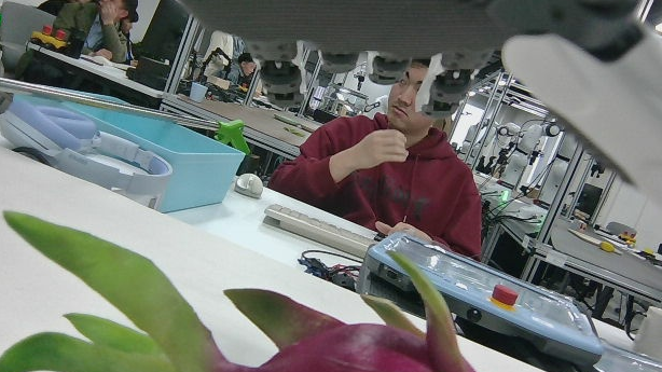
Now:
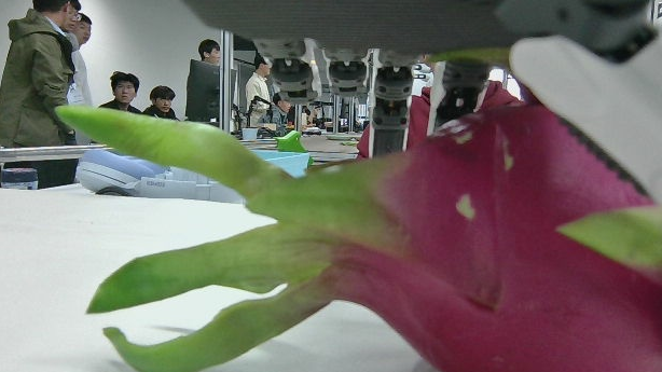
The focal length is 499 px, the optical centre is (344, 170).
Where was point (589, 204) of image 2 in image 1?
out of view
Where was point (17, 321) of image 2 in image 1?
out of view
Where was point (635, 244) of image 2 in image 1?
out of view
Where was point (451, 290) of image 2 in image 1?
out of view
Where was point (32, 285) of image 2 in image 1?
out of view
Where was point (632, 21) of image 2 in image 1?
on the gripper
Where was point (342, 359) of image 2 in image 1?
out of view
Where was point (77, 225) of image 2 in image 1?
out of view
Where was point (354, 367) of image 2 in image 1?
out of view
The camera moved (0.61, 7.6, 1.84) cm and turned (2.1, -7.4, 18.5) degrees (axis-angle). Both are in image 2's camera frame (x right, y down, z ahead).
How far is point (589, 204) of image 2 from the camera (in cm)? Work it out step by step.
Same point in image 1: out of view, so can't triangulate
Estimated depth ≈ 10.8 cm
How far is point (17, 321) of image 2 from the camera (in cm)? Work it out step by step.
Same point in image 1: out of view, so can't triangulate
Estimated depth ≈ 22.7 cm
